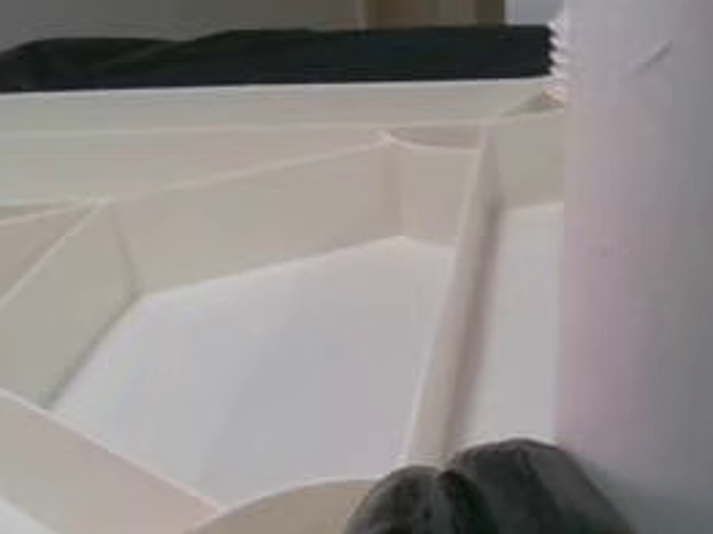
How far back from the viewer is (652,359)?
3.34 inches

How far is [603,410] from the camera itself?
3.52 inches

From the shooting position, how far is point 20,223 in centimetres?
26.8

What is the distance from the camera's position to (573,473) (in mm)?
79

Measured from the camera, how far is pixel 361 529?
0.078 metres

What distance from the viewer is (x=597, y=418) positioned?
0.090 metres
